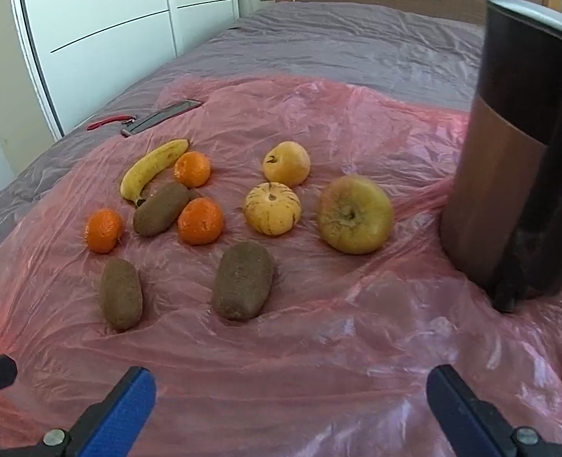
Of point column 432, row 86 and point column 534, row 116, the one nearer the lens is point column 534, row 116.
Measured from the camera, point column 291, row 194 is 29.8 cm away.
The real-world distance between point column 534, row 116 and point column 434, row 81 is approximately 58.8 cm.
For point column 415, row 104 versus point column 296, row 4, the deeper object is point column 296, row 4.
